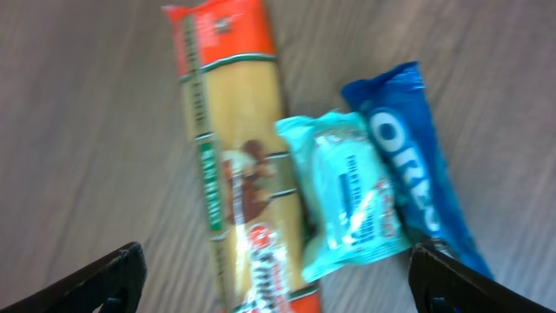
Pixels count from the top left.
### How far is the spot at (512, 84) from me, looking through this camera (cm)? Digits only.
21.7

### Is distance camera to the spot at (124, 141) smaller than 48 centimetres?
yes

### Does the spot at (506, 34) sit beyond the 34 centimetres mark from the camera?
no

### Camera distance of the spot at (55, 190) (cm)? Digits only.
27.3

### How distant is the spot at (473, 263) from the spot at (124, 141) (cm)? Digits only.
29.8

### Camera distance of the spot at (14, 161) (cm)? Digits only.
28.0

